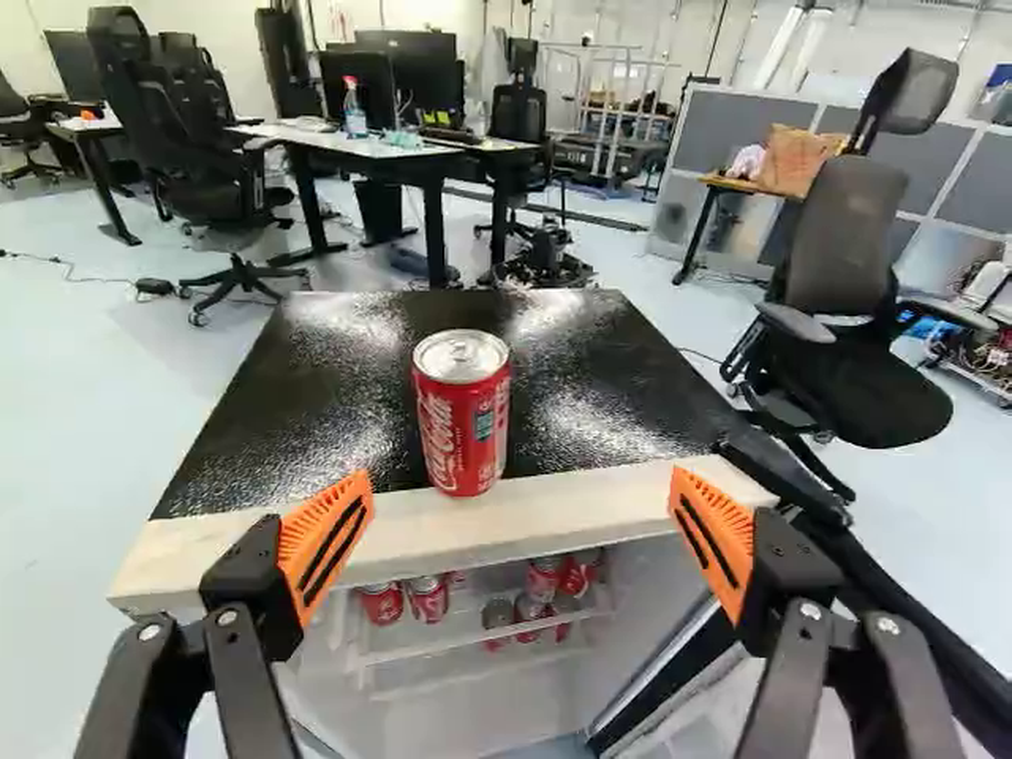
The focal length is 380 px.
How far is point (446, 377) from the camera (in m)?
0.20
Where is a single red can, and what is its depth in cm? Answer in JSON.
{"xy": [460, 416], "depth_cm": 21.6}
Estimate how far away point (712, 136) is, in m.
2.69
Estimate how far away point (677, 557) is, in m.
0.42
